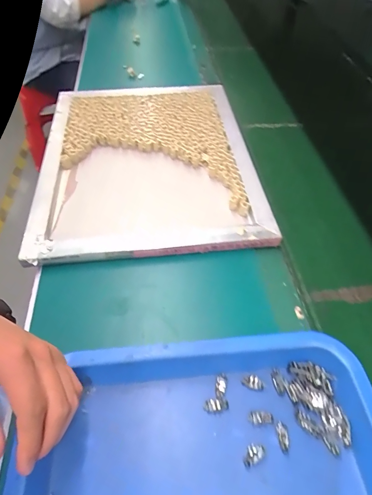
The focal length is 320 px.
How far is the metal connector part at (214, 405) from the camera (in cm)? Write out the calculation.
Opposite edges: (203, 406), (228, 405)
Physical size ≈ 2.6 cm
Size in pixels = sqrt((228 - 203)^2 + (406 - 405)^2) = 25 px
Depth = focal length * physical size / size in pixels = 320 * 2.6 / 25 = 33.3 cm
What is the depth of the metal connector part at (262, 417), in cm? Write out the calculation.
Opposite edges: (248, 418), (273, 418)
Physical size ≈ 2.5 cm
Size in pixels = 273 - 248 = 25 px
Depth = focal length * physical size / size in pixels = 320 * 2.5 / 25 = 32.0 cm
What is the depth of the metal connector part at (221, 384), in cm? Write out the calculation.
Opposite edges: (222, 373), (220, 398)
Physical size ≈ 2.7 cm
Size in pixels = sqrt((222 - 220)^2 + (398 - 373)^2) = 25 px
Depth = focal length * physical size / size in pixels = 320 * 2.7 / 25 = 34.6 cm
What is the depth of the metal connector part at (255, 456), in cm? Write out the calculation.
Opposite edges: (251, 443), (251, 467)
Physical size ≈ 2.3 cm
Size in pixels = 467 - 443 = 24 px
Depth = focal length * physical size / size in pixels = 320 * 2.3 / 24 = 30.7 cm
